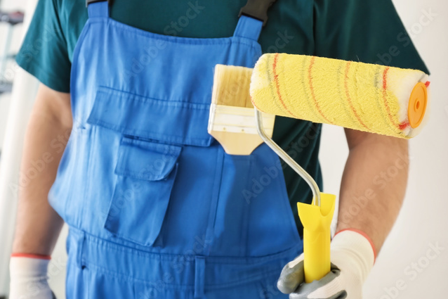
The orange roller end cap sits 98.9 centimetres from the camera.
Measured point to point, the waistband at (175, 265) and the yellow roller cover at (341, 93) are 42.0 centimetres apart.
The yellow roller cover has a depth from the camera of 99.4 centimetres.
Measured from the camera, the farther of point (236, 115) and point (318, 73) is point (236, 115).
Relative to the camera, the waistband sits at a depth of 128.3 centimetres.
